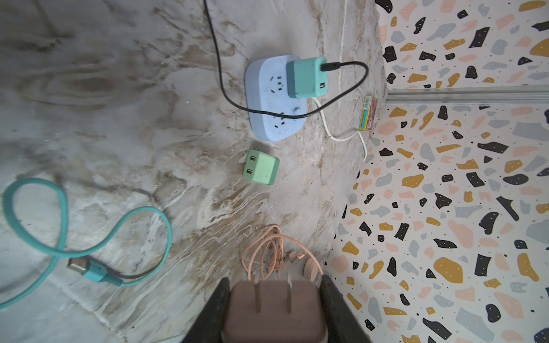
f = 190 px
**With the gripper opened to 0.1 meters, will the teal adapter at (307, 79) fit between the fingers? Format: JSON**
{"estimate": true}

**Does the green adapter at (262, 163) surpass 0.06 meters in width? Format: JSON**
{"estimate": false}

**Give me the depth of the green adapter at (262, 163). Measure in m. Format: JSON**
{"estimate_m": 0.265}

